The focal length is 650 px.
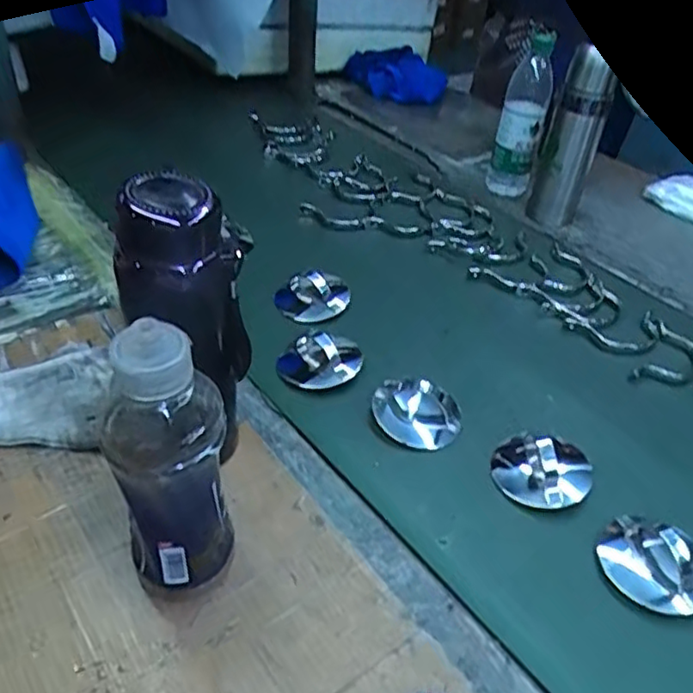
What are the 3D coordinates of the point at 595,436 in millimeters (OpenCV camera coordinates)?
(233, 84, 608)

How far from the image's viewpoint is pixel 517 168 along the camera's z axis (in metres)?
0.997

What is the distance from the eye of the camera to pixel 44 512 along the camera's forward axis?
51.7cm

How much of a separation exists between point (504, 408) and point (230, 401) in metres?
0.265

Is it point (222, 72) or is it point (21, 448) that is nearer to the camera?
point (21, 448)

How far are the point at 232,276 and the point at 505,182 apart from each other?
680 millimetres

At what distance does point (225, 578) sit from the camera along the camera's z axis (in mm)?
477

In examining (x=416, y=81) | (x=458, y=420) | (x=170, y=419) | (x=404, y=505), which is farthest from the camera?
(x=416, y=81)

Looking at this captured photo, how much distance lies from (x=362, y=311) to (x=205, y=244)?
33.3 centimetres

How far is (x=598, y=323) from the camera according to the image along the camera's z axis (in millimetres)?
747

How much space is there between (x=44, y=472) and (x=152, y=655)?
0.630 feet

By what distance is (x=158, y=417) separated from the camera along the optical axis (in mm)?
348

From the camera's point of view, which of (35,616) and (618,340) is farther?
(618,340)

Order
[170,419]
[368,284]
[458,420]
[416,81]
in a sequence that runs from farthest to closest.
[416,81], [368,284], [458,420], [170,419]

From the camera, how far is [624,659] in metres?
0.461

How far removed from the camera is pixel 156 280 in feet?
1.439

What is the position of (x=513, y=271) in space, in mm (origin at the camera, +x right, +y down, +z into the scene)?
(212, -95, 820)

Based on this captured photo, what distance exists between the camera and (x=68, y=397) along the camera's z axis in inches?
23.66

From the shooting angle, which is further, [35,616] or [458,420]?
[458,420]

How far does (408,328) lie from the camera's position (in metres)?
0.723

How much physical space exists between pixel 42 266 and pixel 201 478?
0.472 meters

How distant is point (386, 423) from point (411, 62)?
0.987 m

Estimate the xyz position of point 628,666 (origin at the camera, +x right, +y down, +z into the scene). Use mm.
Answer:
(198, 225, 457)
